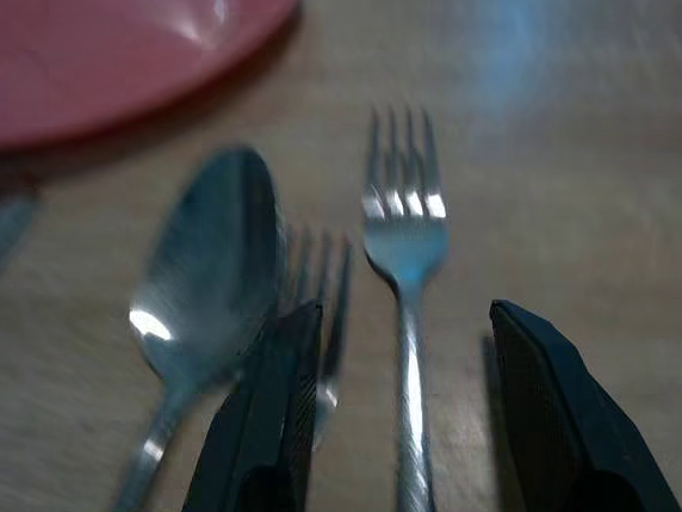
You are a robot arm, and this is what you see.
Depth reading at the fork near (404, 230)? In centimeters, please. 12.9 cm
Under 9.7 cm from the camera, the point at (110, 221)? no
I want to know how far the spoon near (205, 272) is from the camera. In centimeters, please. 11.7 cm
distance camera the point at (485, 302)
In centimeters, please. 11.7 cm
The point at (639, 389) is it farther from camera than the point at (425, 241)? no
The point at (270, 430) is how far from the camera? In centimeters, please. 7.0 cm
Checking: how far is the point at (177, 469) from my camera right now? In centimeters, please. 9.8 cm
